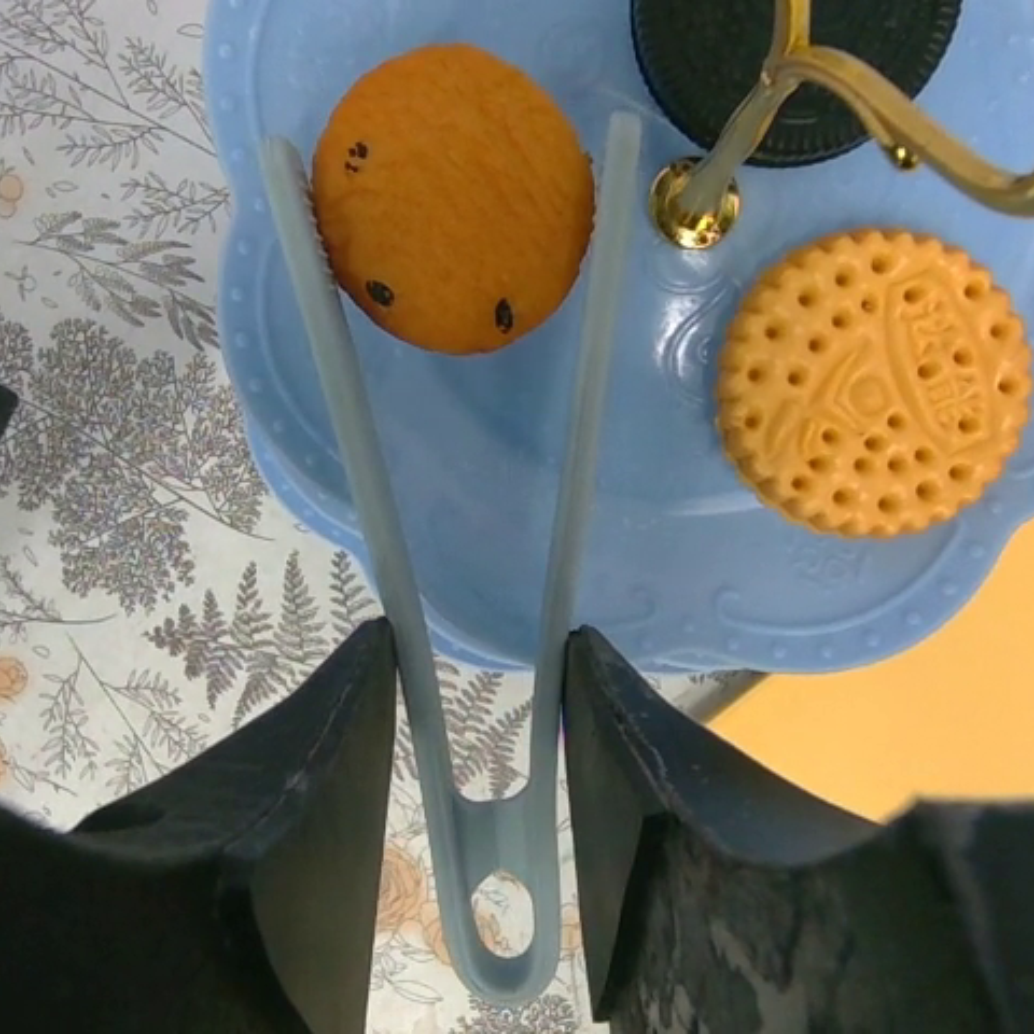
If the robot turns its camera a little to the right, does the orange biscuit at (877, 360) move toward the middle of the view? yes
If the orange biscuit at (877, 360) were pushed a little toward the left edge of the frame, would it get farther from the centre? no
